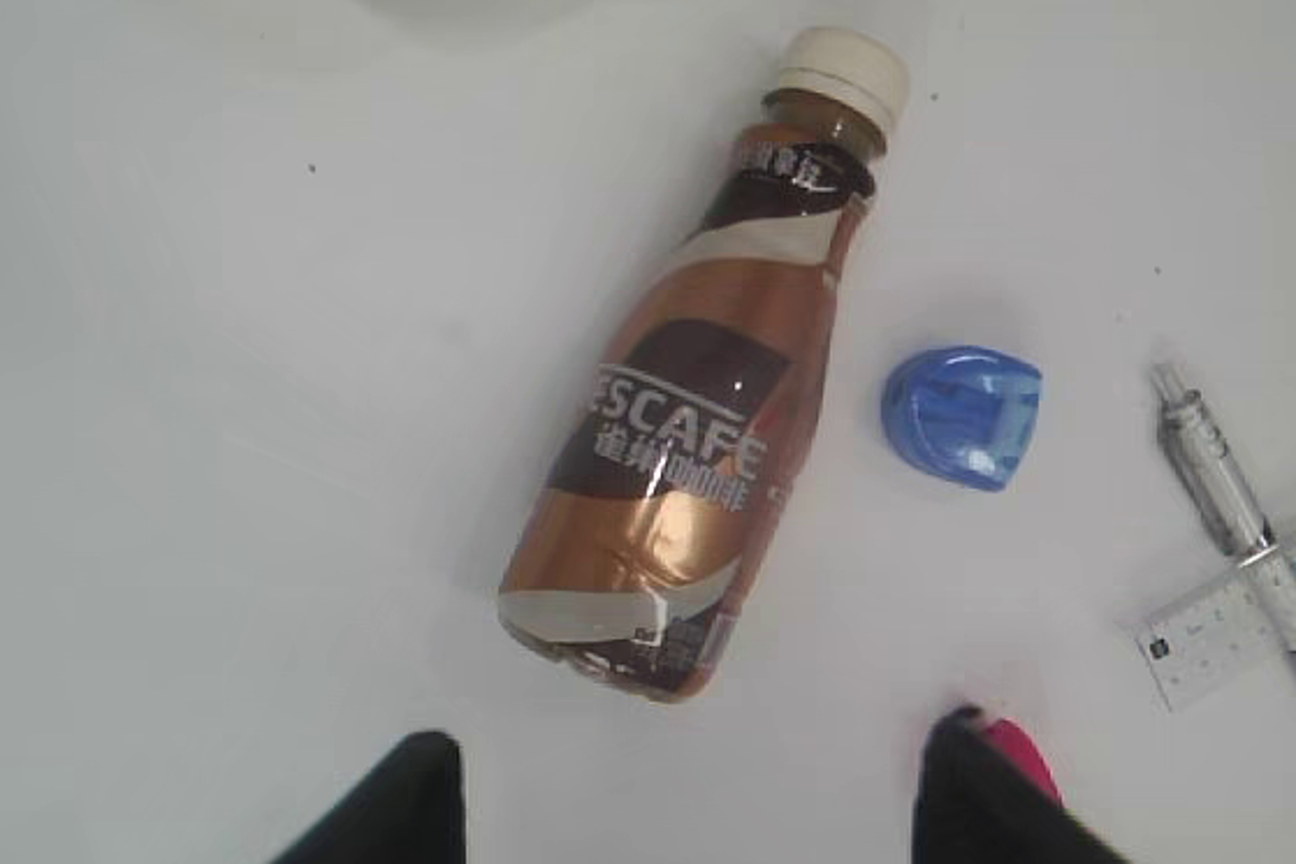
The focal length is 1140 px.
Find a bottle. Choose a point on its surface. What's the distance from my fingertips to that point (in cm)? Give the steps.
Where the fingertips would meet: at (690, 810), depth ≈ 12.0 cm
Bottle: at (654, 520), depth ≈ 25.7 cm
Forward = object depth − fingertip depth = 25.7 − 12.0 = 13.7 cm
Right of the fingertips ≈ -0.5 cm
Down from the fingertips ≈ -3.0 cm
Total distance = √(forward² + right² + down²) = √(13.7² + (-0.5)² + (-3.0)²) = 14.0 cm
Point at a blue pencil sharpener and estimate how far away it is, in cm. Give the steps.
Location: (958, 408)
Opposite edges: (887, 387), (1030, 435)
Apparent span = √((1030 − 887)² + (435 − 387)²) = 151 px
Actual span ≈ 4.1 cm
Depth = focal length × actual span / apparent span = 1140 × 4.1 / 151 = 31.0 cm
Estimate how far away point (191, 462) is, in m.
0.296
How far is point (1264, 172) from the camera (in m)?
0.330
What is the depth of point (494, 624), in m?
0.311
